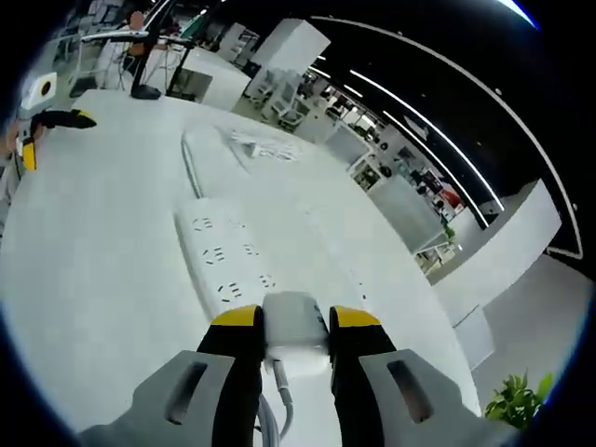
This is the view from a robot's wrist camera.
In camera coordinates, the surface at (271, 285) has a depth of 0.21 m.
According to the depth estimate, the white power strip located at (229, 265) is 0.20 m from the camera.
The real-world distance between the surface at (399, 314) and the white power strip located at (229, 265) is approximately 0.42 m.
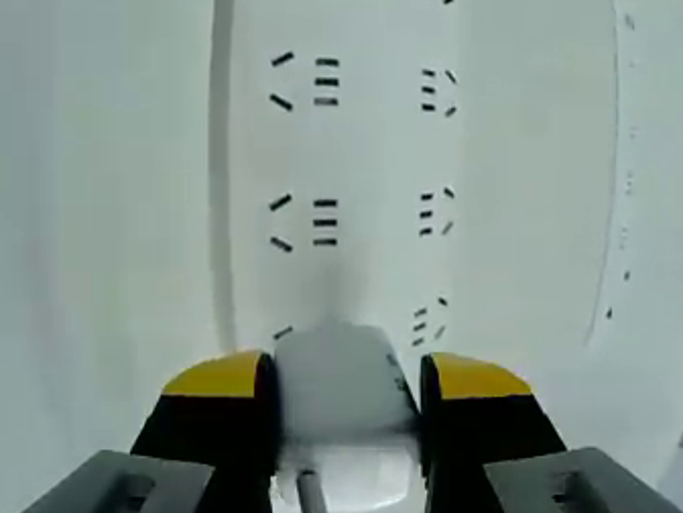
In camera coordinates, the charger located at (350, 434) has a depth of 0.09 m.
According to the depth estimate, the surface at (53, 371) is 0.13 m from the camera.
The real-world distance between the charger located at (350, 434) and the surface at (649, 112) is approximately 0.34 m.
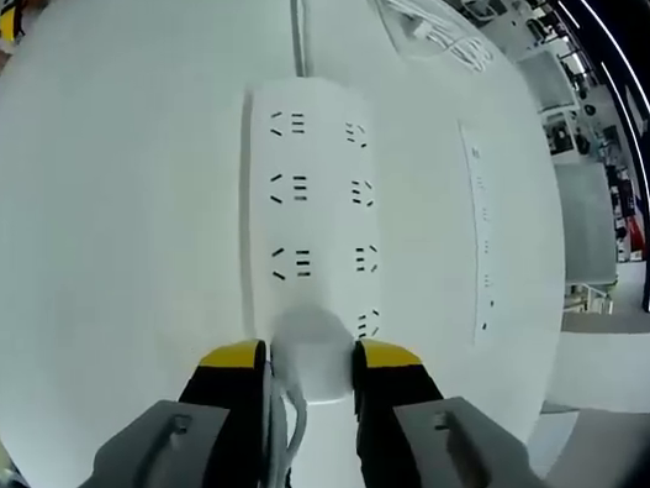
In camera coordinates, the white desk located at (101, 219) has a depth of 0.12 m.
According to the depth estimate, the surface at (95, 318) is 0.11 m from the camera.
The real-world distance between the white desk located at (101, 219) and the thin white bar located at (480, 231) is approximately 0.37 m.
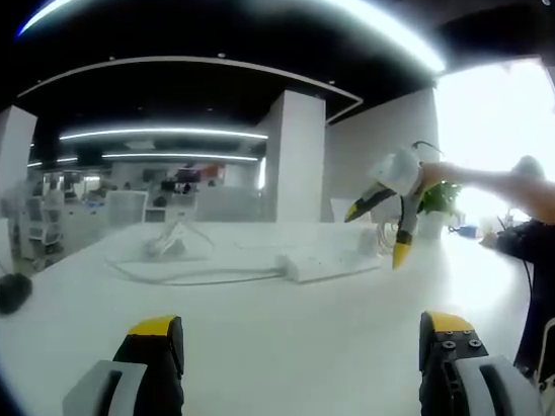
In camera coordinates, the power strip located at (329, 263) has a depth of 0.36 m.
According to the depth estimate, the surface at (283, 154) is 2.99 m from the camera.
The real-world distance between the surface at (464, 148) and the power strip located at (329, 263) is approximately 2.01 m.
